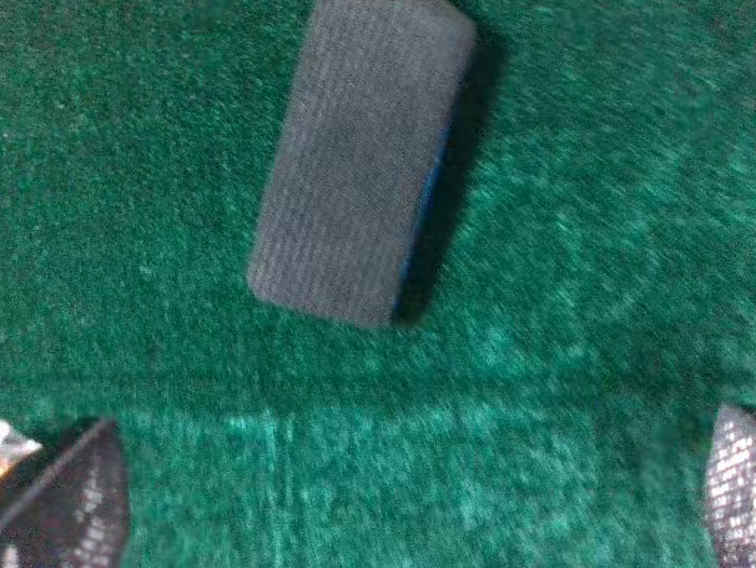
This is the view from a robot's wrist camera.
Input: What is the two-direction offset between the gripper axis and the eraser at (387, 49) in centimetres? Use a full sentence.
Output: The sideways and vertical offset from the gripper's axis to the eraser at (387, 49) is 0.5 centimeters left and 4.7 centimeters up.
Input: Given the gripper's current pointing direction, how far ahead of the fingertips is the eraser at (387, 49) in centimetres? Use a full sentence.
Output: Only counting the approach direction, the eraser at (387, 49) is forward of the fingertip plane by 16.4 centimeters.
